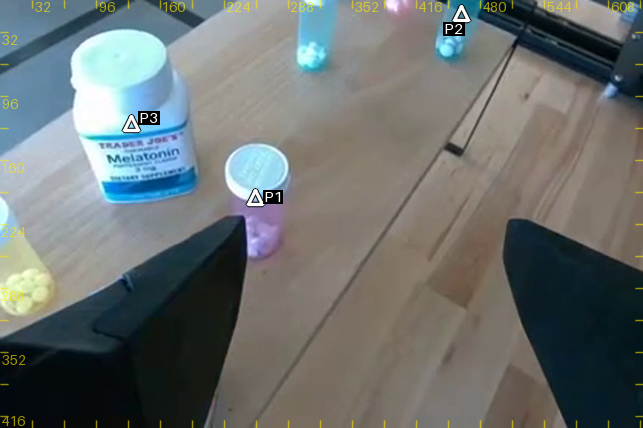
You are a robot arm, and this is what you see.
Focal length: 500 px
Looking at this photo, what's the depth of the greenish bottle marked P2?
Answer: 341 millimeters
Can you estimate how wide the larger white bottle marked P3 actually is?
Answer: 49 millimeters
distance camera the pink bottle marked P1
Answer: 205 millimeters
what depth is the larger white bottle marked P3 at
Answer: 219 millimeters
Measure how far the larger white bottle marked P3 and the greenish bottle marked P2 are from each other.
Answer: 230 millimeters
